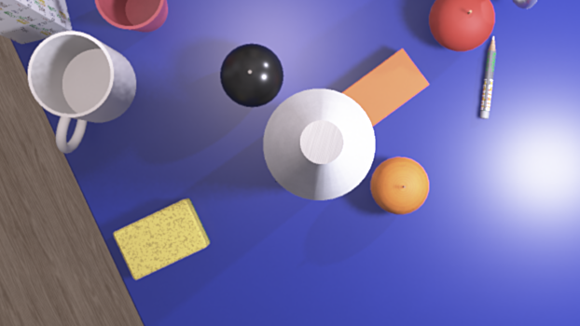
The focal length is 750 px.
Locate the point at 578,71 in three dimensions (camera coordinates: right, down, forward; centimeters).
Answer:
(31.6, -10.1, 81.5)

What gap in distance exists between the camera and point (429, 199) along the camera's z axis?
81.7 centimetres

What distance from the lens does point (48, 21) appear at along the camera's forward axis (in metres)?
0.755

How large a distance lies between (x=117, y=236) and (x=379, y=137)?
300 mm

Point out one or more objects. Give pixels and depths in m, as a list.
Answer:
- sponge (161, 238): 0.786 m
- box (387, 87): 0.791 m

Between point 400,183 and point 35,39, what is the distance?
0.424m

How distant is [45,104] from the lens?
0.722m

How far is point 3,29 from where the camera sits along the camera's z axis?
0.742 metres

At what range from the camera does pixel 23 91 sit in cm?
160.7

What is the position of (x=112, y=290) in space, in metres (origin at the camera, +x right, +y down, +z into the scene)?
(-0.382, 0.274, 1.606)

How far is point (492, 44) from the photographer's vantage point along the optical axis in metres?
0.809

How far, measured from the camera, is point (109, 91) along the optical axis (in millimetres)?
721

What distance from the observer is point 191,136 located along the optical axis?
82.0 cm
